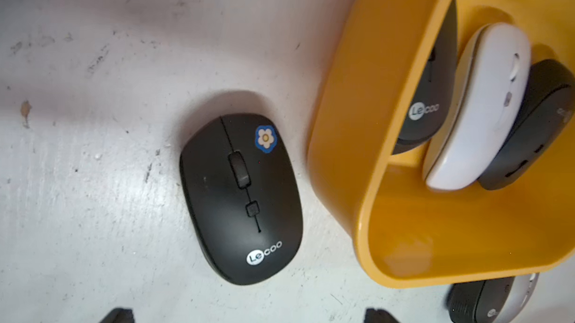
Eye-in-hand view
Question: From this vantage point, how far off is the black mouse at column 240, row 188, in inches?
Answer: 6.0

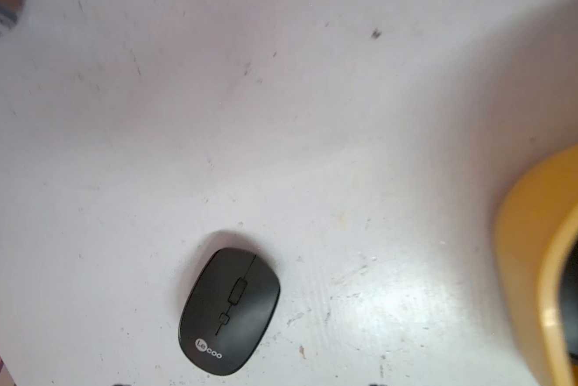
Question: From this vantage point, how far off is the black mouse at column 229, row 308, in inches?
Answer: 7.7

